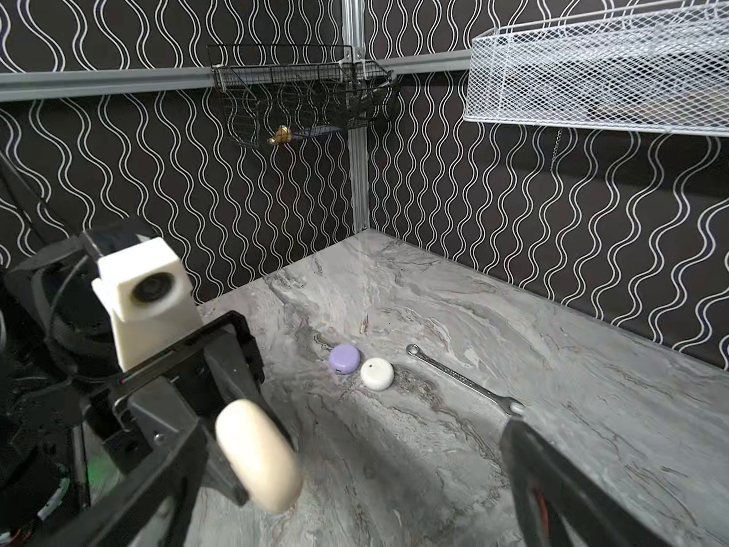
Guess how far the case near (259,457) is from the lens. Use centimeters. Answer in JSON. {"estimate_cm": 13.6}
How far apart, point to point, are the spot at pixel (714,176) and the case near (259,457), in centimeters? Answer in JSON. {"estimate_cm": 62.9}
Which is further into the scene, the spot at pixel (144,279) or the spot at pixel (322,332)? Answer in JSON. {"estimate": "spot at pixel (322,332)"}
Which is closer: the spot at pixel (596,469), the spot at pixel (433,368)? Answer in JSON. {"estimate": "spot at pixel (596,469)"}
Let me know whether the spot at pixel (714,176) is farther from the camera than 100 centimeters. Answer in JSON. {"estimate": false}
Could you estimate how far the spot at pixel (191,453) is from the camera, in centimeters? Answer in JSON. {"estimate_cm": 8.6}
